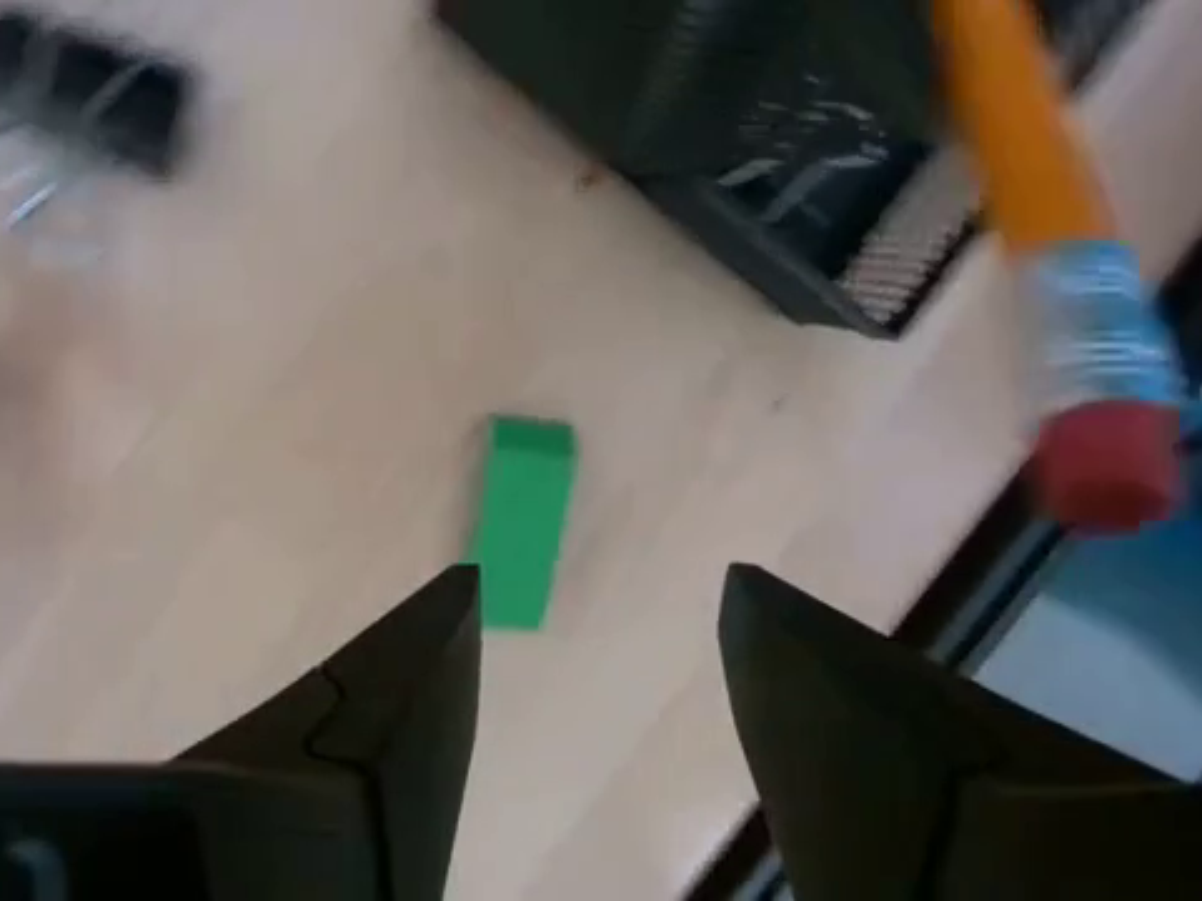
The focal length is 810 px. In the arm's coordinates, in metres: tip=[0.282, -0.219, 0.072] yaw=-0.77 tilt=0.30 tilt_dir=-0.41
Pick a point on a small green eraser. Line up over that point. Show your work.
Small green eraser: pixel (522, 516)
Spot straight below the gripper: (456, 463)
Gap right in the image ≈ 0.013 m
Gap up in the image ≈ -0.012 m
Image right, in the arm's axes = (cos(yaw), sin(yaw)) = (cos(-0.77), sin(-0.77)) = (0.718, -0.696)
Image up, in the arm's axes = (-sin(yaw), cos(yaw)) = (0.696, 0.718)
Move = gap right * image right + gap up * image up = 0.013 * (0.718, -0.696) + (-0.012) * (0.696, 0.718) = (0.001, -0.018) m
New position = tip + move = (0.282, -0.219) + (0.001, -0.018) = (0.283, -0.237) m
Distance to move = sqrt(0.001^2 + (-0.018)^2) = 0.018 m
Lined up to begin with (within 0.02 m)? 0.018 < 0.02, so yes
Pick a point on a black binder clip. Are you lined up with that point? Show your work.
Black binder clip: pixel (76, 103)
Spot straight below the gripper: (456, 463)
Gap right in the image ≈ -0.070 m
Gap up in the image ≈ 0.072 m
Image right, in the arm's axes = (cos(yaw), sin(yaw)) = (cos(-0.77), sin(-0.77)) = (0.718, -0.696)
Image up, in the arm's axes = (-sin(yaw), cos(yaw)) = (0.696, 0.718)
Move = gap right * image right + gap up * image up = -0.070 * (0.718, -0.696) + 0.072 * (0.696, 0.718) = (0.000, 0.100) m
New position = tip + move = (0.282, -0.219) + (0.000, 0.100) = (0.282, -0.119) m
Distance to move = sqrt(0.000^2 + 0.100^2) = 0.100 m
Lined up (within 0.02 m)? 0.100 >= 0.02, so no
